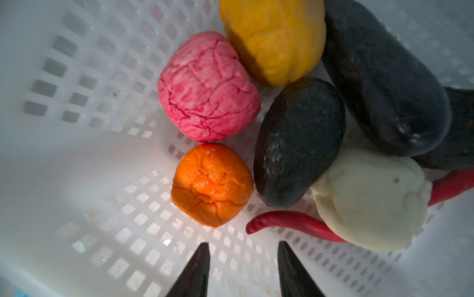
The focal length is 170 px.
[request] Because of the white perforated plastic basket at (61, 87), which side of the frame is the safe lane, left or right?
[reply] right
[request] If the image were rotated 180 degrees, which side would the white perforated plastic basket at (61, 87) be on, left or right?
[reply] right
